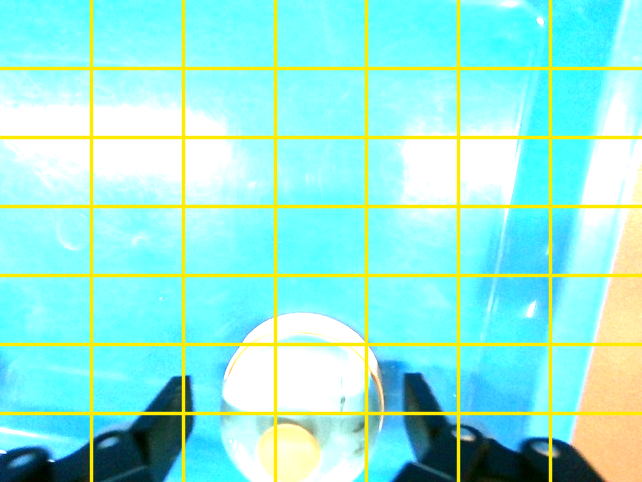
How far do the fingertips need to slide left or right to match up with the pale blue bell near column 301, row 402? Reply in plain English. 0.003 m to the right to line up with the pale blue bell near column 301, row 402.
